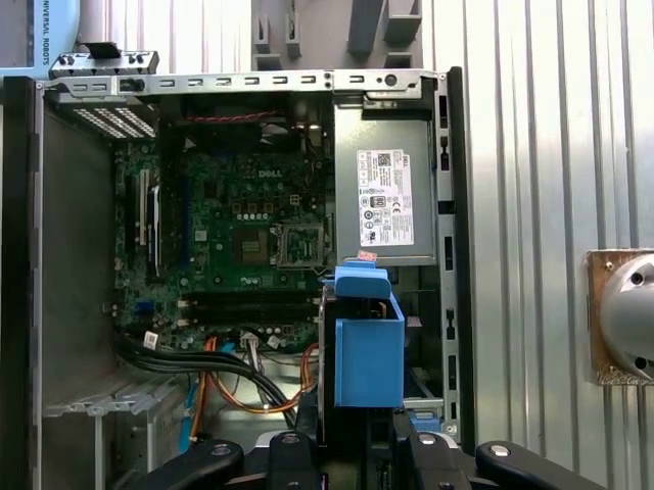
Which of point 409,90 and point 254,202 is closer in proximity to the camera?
point 409,90

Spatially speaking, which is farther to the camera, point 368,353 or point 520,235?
point 520,235

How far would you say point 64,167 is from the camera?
37.3 centimetres

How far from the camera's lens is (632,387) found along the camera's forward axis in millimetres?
472

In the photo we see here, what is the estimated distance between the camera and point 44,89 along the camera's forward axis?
1.052ft

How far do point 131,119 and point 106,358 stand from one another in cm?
25.9

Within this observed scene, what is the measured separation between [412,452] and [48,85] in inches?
14.81

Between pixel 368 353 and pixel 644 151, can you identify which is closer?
pixel 368 353

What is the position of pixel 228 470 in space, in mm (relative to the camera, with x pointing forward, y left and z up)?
(98, 24, -54)

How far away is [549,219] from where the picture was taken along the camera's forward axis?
0.48 metres

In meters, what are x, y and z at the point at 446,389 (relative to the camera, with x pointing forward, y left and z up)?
(0.308, -0.091, -0.107)

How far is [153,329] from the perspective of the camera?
454 millimetres

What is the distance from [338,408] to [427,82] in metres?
0.28

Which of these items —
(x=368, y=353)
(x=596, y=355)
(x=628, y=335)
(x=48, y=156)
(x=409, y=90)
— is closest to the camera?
(x=368, y=353)

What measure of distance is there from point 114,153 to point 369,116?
12.35 inches

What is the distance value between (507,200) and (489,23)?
0.724ft

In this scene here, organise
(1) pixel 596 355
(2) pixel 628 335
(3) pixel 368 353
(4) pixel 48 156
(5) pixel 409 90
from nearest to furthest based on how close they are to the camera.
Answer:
(3) pixel 368 353 → (5) pixel 409 90 → (4) pixel 48 156 → (2) pixel 628 335 → (1) pixel 596 355

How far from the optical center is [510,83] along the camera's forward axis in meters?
0.49

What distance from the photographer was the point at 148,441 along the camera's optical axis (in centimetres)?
32.6

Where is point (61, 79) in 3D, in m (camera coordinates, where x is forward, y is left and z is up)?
(0.312, 0.208, 0.133)

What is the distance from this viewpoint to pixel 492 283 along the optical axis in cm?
47.8

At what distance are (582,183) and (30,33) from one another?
0.67 meters

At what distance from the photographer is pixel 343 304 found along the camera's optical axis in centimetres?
11.6
